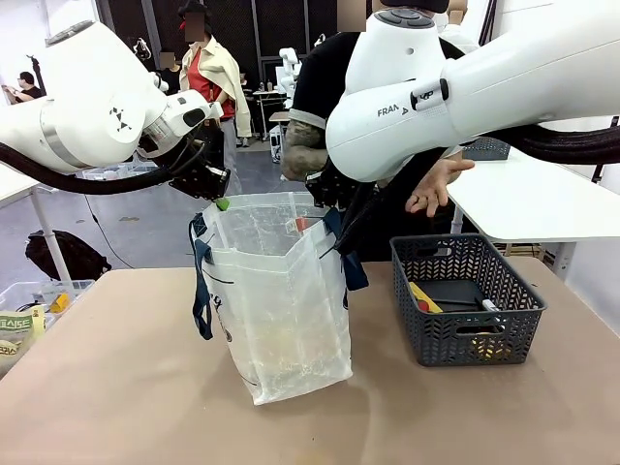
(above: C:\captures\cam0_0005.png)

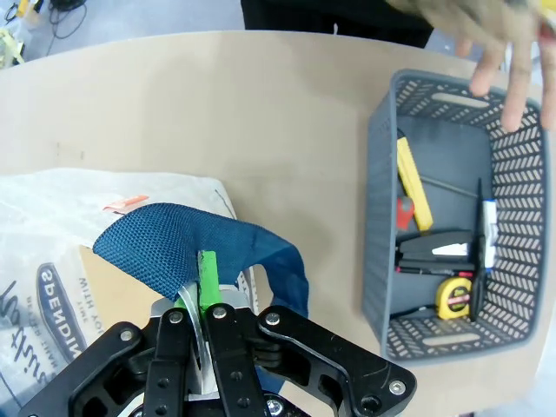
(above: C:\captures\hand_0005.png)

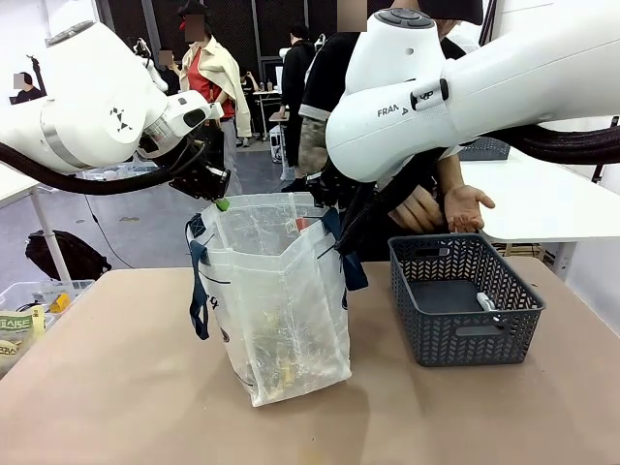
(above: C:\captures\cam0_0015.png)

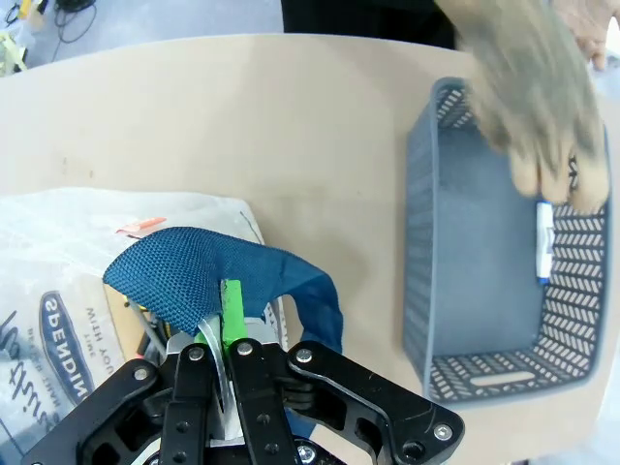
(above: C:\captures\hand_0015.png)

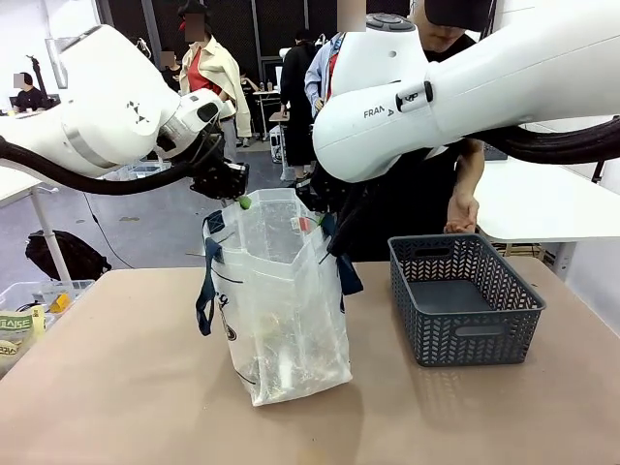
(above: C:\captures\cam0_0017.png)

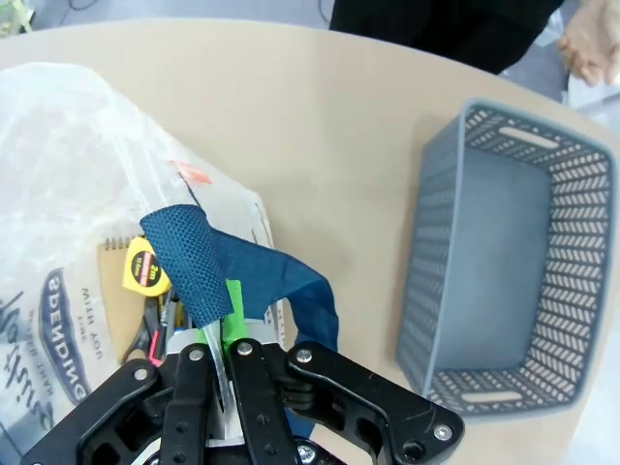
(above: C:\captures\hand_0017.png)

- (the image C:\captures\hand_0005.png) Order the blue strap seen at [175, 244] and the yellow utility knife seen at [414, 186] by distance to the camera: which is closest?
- The blue strap
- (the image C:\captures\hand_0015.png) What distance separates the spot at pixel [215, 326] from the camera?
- 118 mm
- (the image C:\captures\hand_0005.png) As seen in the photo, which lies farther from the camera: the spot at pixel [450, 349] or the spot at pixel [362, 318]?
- The spot at pixel [362, 318]
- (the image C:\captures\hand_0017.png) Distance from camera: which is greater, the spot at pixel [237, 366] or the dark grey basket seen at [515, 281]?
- The dark grey basket seen at [515, 281]
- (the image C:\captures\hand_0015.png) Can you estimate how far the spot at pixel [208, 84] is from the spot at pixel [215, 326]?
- 288 mm
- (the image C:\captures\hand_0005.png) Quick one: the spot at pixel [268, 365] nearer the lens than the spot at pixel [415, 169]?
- Yep
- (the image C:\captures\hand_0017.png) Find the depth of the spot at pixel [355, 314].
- 344 mm
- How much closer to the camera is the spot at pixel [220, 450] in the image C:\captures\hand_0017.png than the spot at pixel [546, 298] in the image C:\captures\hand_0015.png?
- 268 mm
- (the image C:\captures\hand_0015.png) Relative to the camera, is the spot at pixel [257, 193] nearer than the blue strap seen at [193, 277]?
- Nope
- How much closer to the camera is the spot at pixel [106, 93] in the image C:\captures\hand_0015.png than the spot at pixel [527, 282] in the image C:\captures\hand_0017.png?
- 61 mm
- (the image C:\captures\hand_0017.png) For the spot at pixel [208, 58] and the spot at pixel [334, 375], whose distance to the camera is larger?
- The spot at pixel [208, 58]
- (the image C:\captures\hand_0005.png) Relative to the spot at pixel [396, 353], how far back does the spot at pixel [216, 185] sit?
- 62 mm
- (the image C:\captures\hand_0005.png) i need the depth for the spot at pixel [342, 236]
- 335 mm
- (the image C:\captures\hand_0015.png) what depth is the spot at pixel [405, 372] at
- 342 mm
